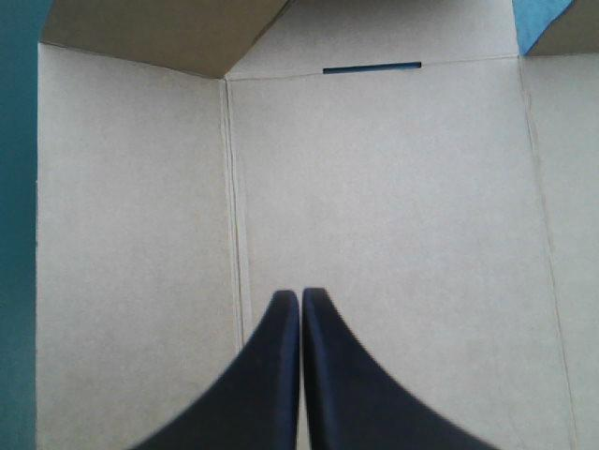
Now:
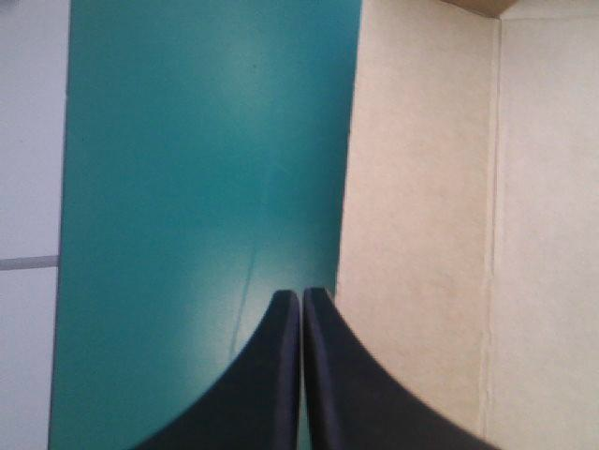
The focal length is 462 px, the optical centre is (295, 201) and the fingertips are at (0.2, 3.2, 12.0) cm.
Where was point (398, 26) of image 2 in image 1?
[94, 87]
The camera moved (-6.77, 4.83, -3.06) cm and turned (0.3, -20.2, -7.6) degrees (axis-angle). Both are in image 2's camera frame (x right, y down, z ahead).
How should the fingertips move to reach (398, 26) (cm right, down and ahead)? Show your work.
Same point in image 1: (94, 87)
Lens distortion: small
Corrected for the turn = (94, 87) rotated by (-0.3, 20.2, 7.6) degrees = (283, 85)
Parallax in x = 283 - 398 = -115 px
Pixels from centre = 283 - 295 = -12 px
Depth = (focal length · move right - pixels from centre · move ahead) / parallax = (462 · (-6.77) - (-12) · (-3.06)) / (-115) = (-3127.74 - 36.72) / (-115) = -3164.46 / (-115) = 27.5 cm
Right of the camera = (x - centre x) · depth / focal length = (398 - 295) · 27.5 / 462 = 6.1 cm
Down from the camera = (y - centre y) · depth / focal length = (26 - 201) · 27.5 / 462 = -10.4 cm
From the fingertips = (right, down, depth) - fingertips = (6.1, -10.4, 27.5) - (0.2, 3.2, 12.0) = (5.9, -13.6, 15.5) cm
Is that point where the fingertips would close? no
